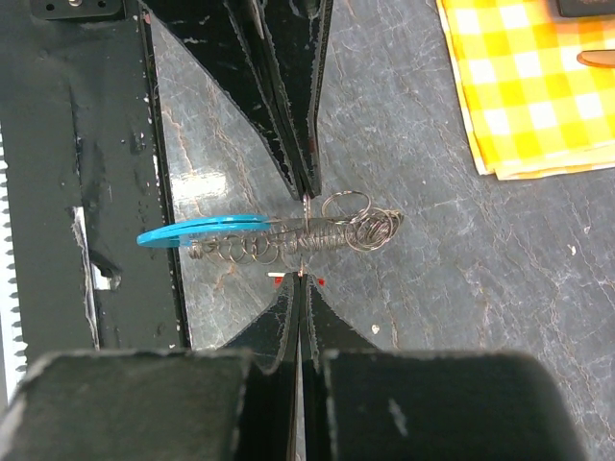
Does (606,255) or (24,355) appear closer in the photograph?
(24,355)

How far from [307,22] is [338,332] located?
77mm

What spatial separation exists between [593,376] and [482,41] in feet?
1.06

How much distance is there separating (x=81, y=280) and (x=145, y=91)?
163 mm

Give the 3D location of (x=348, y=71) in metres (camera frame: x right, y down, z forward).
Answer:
(0.038, -0.145, 0.339)

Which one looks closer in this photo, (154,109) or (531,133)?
(154,109)

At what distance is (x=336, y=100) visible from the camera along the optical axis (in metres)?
0.33

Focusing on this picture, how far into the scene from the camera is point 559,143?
34.9 centimetres

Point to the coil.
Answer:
(288, 242)

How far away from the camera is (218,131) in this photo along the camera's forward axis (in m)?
0.32

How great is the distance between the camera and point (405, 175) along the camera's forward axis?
333mm

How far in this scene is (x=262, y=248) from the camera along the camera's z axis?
1.012ft

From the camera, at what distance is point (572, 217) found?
348 mm

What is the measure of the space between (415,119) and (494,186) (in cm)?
9.5

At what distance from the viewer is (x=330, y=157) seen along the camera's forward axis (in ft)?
1.07

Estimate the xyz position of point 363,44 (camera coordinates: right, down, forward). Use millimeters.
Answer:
(53, -172, 345)

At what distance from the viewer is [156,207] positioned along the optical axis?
11.96 inches

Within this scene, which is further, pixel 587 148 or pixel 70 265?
pixel 587 148
